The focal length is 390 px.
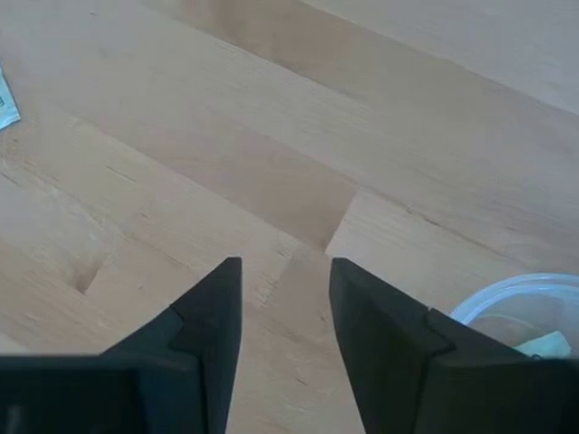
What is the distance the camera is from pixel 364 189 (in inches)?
9.42

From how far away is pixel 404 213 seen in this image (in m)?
0.236

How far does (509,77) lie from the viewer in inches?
9.85

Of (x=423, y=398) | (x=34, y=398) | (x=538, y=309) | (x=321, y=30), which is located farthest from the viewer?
(x=321, y=30)

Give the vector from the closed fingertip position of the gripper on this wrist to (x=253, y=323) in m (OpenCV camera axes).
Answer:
(-0.021, 0.043, 0.115)

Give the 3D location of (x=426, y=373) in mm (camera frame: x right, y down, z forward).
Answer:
(21, 25, 64)

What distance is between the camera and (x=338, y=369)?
219mm

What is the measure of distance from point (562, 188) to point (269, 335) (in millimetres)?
187

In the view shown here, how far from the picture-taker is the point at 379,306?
7.9cm

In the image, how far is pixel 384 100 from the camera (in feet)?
0.820

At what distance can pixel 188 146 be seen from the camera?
24.8 cm

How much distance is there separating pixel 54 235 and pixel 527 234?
284 millimetres

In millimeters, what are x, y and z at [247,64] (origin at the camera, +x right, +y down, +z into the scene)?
(-28, -101, 258)

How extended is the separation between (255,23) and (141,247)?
6.58 inches

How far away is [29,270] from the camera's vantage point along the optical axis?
0.234 metres

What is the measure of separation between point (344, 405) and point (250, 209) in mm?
122

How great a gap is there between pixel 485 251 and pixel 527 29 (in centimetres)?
14.3

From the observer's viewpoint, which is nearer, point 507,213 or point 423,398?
point 423,398

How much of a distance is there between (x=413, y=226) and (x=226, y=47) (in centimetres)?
16.7

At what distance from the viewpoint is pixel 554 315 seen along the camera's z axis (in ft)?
0.712

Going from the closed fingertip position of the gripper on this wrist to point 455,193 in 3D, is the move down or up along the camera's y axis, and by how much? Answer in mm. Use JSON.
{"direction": "up", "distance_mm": 32}

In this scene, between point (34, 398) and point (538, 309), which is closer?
point (34, 398)

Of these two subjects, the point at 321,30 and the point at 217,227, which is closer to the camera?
the point at 217,227

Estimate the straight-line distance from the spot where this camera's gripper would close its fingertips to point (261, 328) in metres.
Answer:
0.125

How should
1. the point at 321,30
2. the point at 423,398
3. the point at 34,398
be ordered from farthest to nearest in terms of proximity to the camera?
the point at 321,30 > the point at 423,398 > the point at 34,398

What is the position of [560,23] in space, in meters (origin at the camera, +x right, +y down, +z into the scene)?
(0.166, -0.119, 0.256)

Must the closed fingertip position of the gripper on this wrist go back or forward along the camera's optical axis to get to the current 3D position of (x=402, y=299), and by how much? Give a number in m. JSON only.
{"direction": "back", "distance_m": 0.028}
